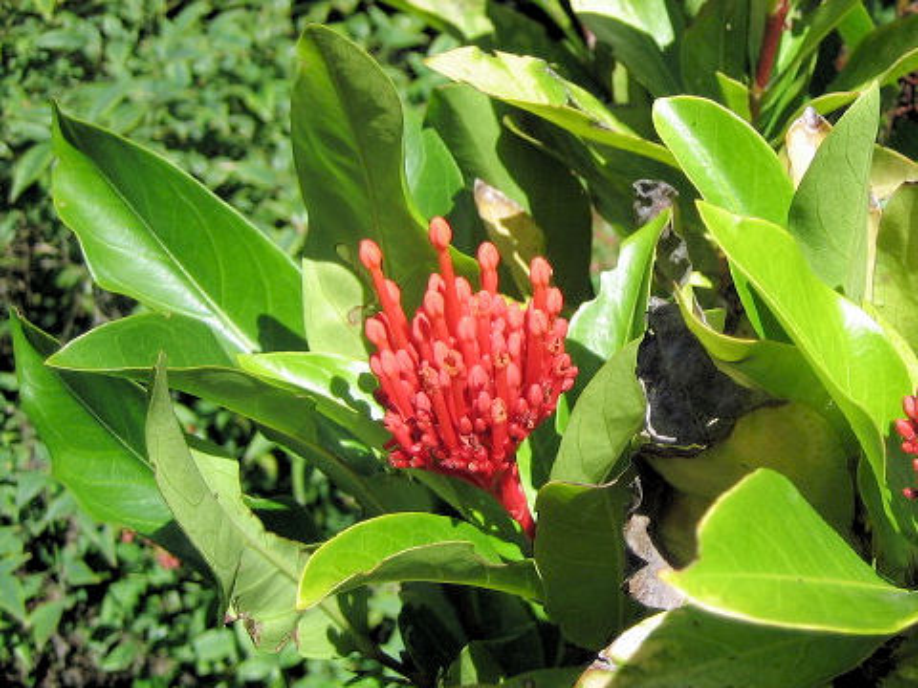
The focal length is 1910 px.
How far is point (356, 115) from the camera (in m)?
0.537
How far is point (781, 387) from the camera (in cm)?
50.0
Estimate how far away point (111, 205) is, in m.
0.597
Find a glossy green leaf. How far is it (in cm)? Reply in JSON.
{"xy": [245, 390], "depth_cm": 52.3}
